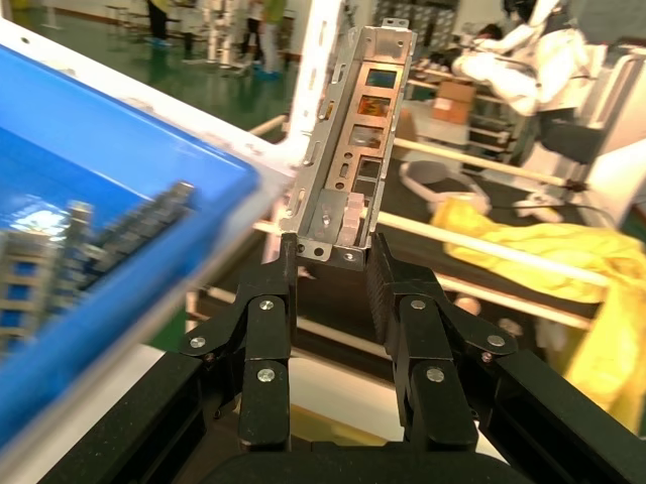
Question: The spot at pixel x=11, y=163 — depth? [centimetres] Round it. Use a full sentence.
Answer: Measured from the camera, the spot at pixel x=11, y=163 is 39 centimetres away.

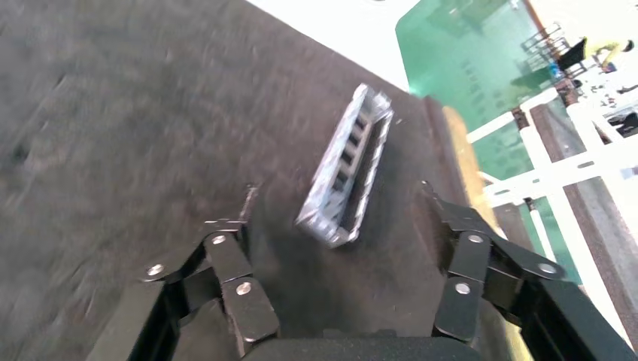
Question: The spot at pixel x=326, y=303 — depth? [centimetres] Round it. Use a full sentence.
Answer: Measured from the camera, the spot at pixel x=326, y=303 is 17 centimetres away.

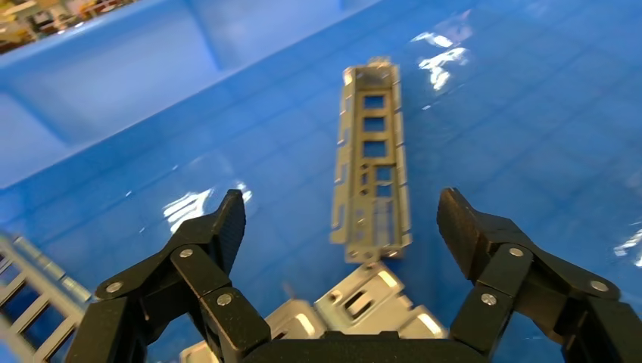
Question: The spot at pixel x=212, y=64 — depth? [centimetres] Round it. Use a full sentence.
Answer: Measured from the camera, the spot at pixel x=212, y=64 is 30 centimetres away.

